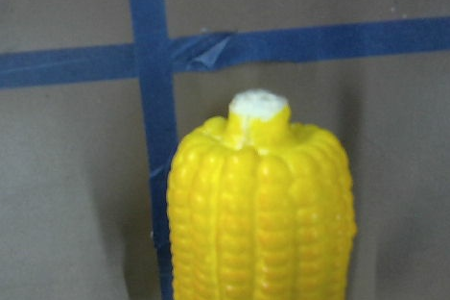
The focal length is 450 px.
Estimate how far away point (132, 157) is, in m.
0.14
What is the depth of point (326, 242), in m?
0.11
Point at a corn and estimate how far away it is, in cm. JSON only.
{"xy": [260, 199], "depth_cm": 10.0}
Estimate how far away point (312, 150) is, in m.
0.10
